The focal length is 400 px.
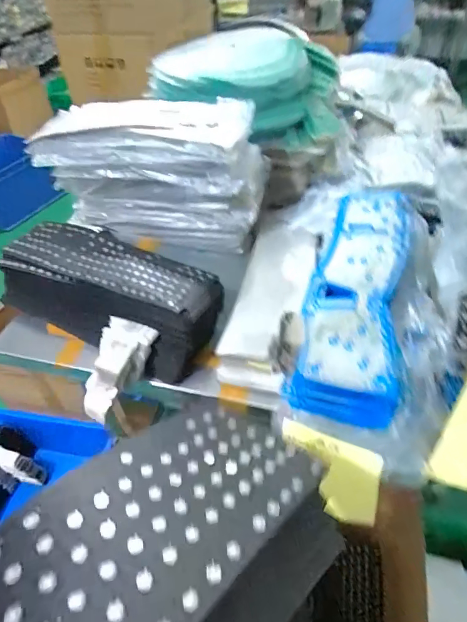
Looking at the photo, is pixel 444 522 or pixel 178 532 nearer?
pixel 178 532

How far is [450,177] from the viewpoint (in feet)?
2.335

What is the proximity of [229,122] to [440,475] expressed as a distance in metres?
0.755

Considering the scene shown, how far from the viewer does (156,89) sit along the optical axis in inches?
39.66

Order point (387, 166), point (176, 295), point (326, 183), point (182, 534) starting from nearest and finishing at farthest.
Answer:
point (182, 534) < point (176, 295) < point (326, 183) < point (387, 166)

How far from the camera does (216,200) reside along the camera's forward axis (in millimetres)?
876

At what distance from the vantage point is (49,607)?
200 mm

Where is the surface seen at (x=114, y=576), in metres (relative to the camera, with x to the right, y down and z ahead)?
(-0.064, 0.143, 0.215)

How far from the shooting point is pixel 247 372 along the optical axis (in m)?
0.683

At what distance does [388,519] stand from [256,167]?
0.931 meters

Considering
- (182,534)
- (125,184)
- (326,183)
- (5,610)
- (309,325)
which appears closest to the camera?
(5,610)

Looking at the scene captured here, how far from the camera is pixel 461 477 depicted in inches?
20.51

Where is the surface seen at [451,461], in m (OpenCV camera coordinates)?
(0.279, 0.193, 0.512)

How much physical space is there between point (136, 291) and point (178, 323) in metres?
0.093

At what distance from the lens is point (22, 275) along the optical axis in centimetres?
77.6

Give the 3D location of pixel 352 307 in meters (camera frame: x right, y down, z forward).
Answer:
(0.169, -0.005, 0.569)

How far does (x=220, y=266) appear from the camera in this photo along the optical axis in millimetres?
994

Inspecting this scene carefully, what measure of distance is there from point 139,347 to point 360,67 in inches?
75.07

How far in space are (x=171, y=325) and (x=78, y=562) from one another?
472 mm

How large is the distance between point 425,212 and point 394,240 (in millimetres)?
342

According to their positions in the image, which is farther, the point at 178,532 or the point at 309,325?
the point at 309,325

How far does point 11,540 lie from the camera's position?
229 mm

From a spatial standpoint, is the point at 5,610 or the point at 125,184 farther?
the point at 125,184
